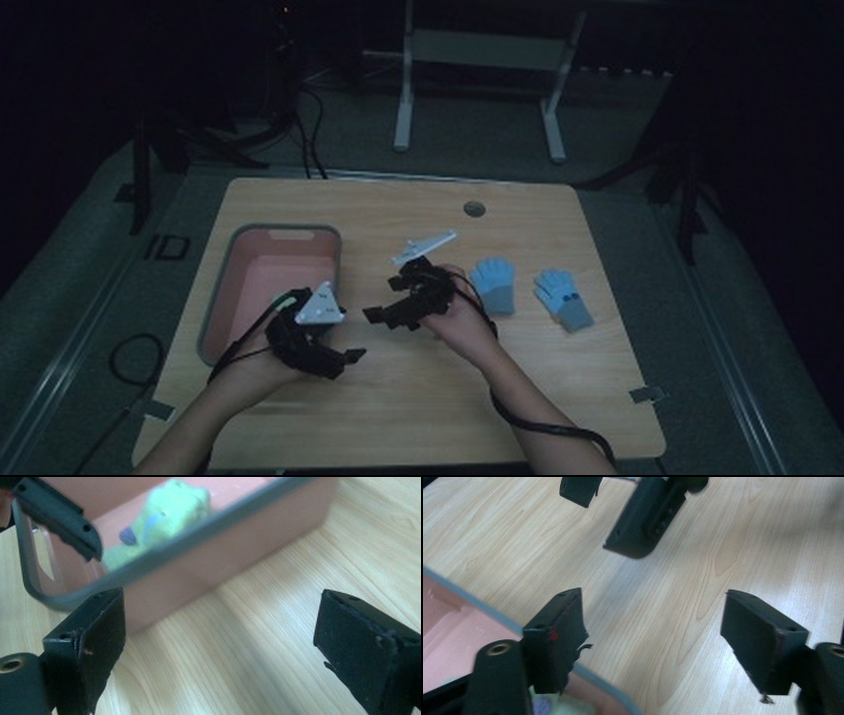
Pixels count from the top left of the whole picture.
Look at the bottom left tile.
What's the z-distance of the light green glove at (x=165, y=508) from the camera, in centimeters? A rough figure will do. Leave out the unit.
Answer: 22
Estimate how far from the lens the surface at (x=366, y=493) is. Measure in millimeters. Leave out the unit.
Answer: 265
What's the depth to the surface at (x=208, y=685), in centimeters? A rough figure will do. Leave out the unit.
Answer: 20
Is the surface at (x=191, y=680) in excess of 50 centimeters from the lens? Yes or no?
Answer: no
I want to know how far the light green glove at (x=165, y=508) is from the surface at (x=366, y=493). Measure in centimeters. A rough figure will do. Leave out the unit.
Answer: 20
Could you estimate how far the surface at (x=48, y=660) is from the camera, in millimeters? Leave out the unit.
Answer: 62
